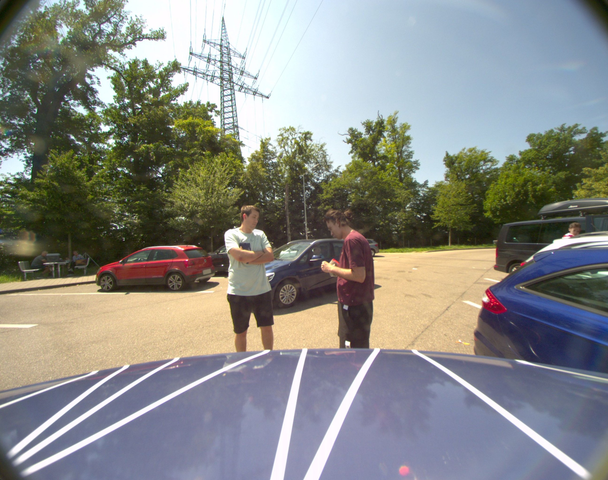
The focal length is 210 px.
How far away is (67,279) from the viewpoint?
1029 cm

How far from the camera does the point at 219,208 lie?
1623cm

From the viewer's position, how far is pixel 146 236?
1970 cm

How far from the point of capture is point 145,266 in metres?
6.91

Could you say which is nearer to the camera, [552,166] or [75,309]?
[75,309]

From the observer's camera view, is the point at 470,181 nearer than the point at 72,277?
No

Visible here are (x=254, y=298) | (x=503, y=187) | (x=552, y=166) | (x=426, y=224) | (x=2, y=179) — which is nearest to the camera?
(x=254, y=298)

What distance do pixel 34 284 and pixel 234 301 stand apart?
42.3 feet

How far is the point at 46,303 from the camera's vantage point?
6.48 metres

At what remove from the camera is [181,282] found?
22.2 feet

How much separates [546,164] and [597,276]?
68.4 m

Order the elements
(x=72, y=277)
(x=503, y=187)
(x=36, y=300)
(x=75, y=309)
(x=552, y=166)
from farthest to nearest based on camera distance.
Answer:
(x=552, y=166) > (x=503, y=187) > (x=72, y=277) > (x=36, y=300) > (x=75, y=309)

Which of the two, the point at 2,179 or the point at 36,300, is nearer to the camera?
the point at 36,300

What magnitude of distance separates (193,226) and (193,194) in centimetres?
237

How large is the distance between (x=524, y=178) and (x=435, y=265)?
23.0 meters

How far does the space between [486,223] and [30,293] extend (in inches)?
1999

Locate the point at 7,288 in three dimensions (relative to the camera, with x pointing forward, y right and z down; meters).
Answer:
(8.34, -11.63, 1.80)

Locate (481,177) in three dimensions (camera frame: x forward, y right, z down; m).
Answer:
(36.88, 30.48, -11.23)

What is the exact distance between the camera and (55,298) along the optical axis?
6.98 m

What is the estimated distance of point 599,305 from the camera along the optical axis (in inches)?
47.4

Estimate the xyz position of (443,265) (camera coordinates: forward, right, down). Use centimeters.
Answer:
(1215, 789, 130)

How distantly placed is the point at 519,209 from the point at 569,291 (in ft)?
106

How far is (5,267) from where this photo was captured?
698 inches
